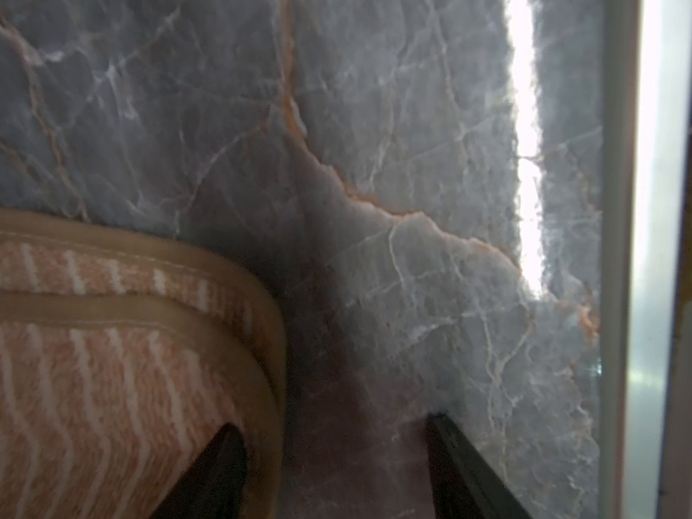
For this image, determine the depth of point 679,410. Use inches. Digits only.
3.4
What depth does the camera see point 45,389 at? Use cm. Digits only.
10.4
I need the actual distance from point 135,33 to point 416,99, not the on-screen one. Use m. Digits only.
0.063
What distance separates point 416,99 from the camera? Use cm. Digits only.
6.9
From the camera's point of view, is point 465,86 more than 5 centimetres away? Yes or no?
yes
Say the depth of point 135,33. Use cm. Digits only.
7.2
